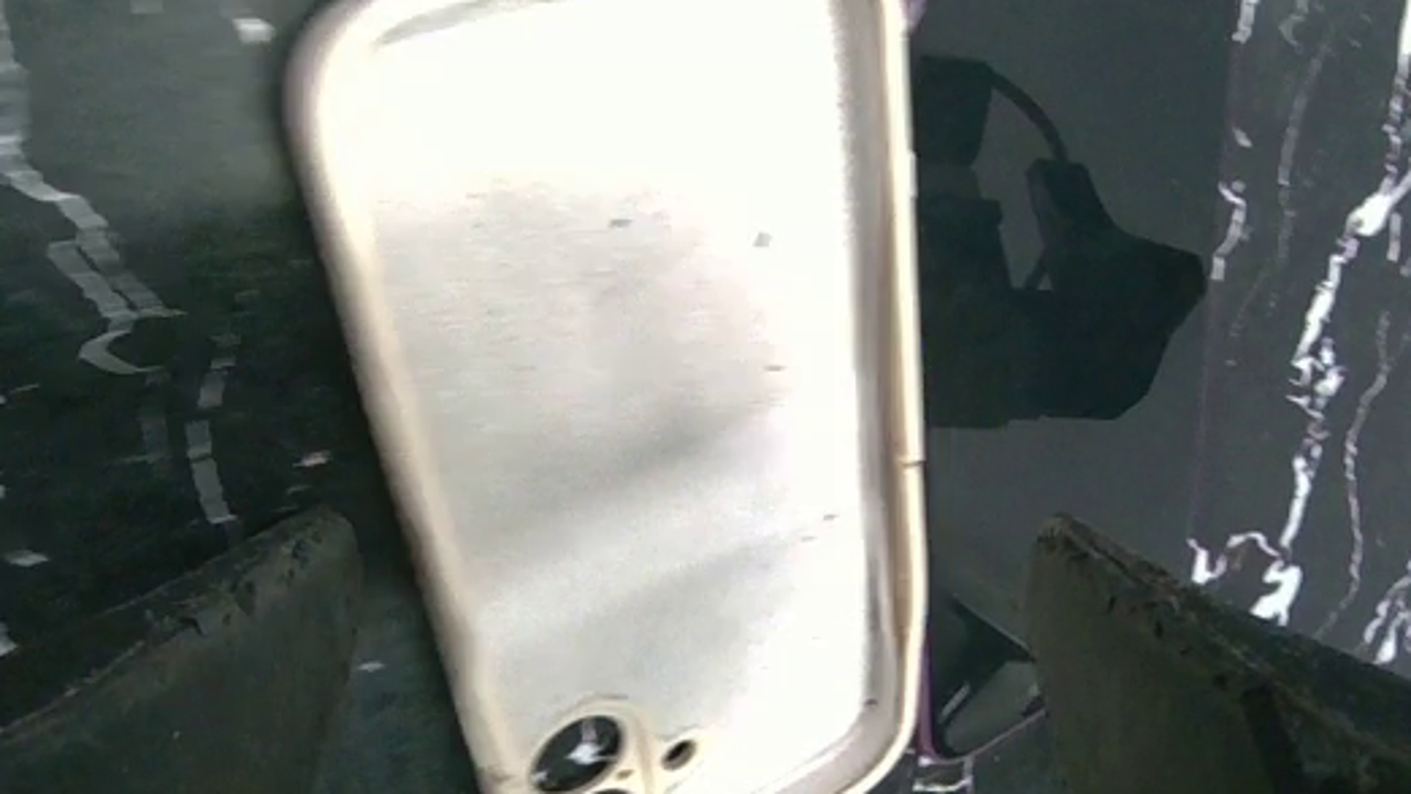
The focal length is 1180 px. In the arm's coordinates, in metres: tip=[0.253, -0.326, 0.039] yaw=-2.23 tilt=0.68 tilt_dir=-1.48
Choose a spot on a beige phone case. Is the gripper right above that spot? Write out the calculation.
Beige phone case: at (635, 391)
Spot straight below the gripper: (612, 470)
Gap right in the image ≈ 0.004 m
Gap up in the image ≈ 0.011 m
Image right, in the arm's axes = (cos(yaw), sin(yaw)) = (cos(-2.23), sin(-2.23)) = (-0.612, -0.790)
Image up, in the arm's axes = (-sin(yaw), cos(yaw)) = (0.790, -0.612)
Move = gap right × image right + gap up × image up = 0.004 × (-0.612, -0.790) + 0.011 × (0.790, -0.612) = (0.006, -0.010) m
New position = tip + move = (0.253, -0.326) + (0.006, -0.010) = (0.259, -0.336) m
Distance to move = √(0.006² + (-0.010)²) = 0.012 m
Lined up (within 0.02 m)? 0.012 < 0.02, so yes
